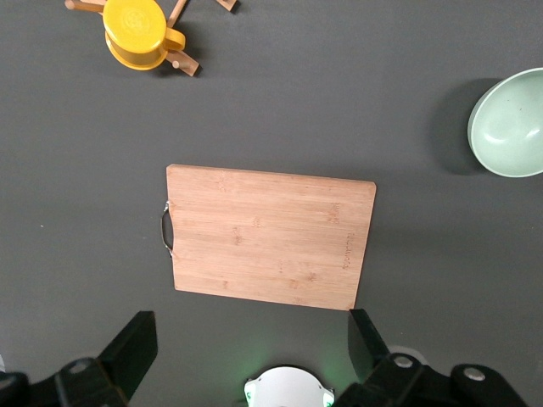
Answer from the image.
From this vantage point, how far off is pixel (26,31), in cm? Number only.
48.5

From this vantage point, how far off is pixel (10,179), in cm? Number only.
57.9

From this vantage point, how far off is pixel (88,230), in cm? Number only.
60.0

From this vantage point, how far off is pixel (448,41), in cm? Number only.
42.9

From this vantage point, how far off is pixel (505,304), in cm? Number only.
56.2

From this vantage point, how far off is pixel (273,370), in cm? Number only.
66.1

